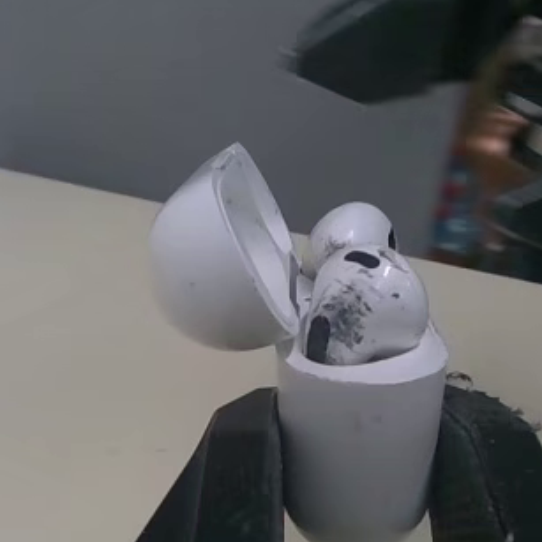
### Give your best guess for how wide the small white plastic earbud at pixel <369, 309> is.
Approximately 13 millimeters

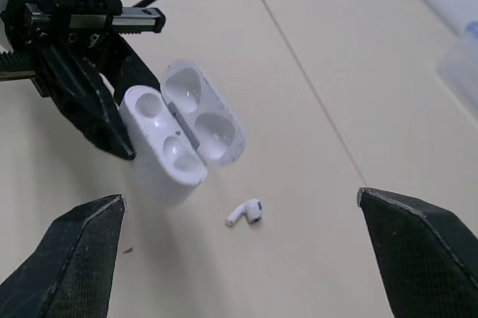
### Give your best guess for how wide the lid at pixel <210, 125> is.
Approximately 20 millimeters

